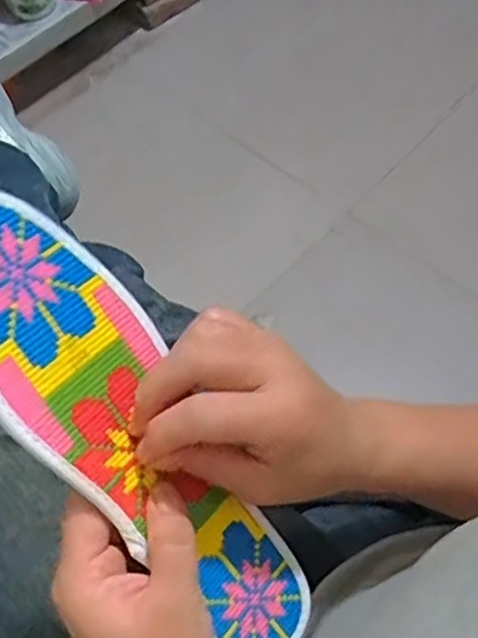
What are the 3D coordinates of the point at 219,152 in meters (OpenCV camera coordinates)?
(-0.047, -0.407, 1.709)

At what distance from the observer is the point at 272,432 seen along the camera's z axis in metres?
0.28

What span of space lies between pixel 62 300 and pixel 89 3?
131.2 centimetres

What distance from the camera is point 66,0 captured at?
4.645ft

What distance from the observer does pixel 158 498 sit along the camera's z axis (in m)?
0.30

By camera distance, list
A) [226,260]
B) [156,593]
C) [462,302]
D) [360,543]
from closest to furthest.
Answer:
1. [156,593]
2. [360,543]
3. [462,302]
4. [226,260]

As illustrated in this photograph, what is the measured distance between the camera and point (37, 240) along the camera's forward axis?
11.37 inches

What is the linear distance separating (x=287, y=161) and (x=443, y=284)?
499 mm

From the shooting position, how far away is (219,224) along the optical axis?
1.79 m

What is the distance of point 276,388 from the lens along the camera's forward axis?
289mm

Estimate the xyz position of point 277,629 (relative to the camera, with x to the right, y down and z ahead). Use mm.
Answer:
(19, 151, 329)

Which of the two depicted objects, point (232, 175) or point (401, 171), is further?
point (232, 175)

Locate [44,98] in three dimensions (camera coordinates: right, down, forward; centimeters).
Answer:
(-45.0, -50.8, 163.3)

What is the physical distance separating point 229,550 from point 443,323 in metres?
1.29

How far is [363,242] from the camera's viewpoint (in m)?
1.48

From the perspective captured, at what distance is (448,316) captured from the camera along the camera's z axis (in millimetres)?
1474

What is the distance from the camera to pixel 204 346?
289mm

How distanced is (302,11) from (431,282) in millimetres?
791

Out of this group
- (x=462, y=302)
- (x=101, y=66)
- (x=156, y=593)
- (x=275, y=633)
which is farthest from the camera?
(x=101, y=66)

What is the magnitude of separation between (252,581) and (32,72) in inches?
59.04

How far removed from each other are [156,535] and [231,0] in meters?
1.58

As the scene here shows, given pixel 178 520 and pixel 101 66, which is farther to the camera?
pixel 101 66

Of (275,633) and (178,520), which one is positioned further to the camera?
(275,633)
